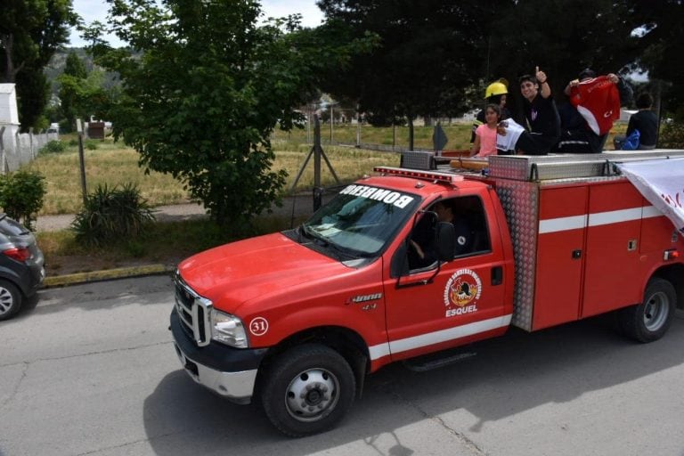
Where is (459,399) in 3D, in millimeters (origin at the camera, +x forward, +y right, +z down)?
(4824, 966, 1414)

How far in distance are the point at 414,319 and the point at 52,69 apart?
42.0m

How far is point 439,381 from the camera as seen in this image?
517cm

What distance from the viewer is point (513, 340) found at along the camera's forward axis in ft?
19.9

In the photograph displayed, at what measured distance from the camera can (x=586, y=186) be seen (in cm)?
514

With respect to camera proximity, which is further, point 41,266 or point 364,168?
point 364,168

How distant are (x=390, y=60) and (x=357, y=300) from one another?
32.4 ft

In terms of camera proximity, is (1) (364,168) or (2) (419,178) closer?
(2) (419,178)

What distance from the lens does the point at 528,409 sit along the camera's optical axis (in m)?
4.65

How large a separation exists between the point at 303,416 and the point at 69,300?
484cm

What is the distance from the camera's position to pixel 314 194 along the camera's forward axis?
643 centimetres

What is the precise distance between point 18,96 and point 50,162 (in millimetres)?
14492

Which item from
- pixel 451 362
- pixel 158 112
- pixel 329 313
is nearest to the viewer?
pixel 329 313

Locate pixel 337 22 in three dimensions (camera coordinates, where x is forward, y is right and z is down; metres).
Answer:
(10.01, -0.08, -3.51)

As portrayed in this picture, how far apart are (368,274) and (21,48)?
34.9 meters

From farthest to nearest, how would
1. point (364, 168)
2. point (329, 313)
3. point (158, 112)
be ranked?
point (364, 168), point (158, 112), point (329, 313)

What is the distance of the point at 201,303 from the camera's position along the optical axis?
415 cm

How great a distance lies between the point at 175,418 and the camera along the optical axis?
15.0 ft

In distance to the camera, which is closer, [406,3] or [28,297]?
[28,297]

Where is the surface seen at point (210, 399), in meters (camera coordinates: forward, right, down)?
(4.87, -1.09, 1.43)

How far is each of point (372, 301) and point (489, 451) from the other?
1311 mm

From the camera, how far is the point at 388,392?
497cm

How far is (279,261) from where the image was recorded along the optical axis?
15.0 ft
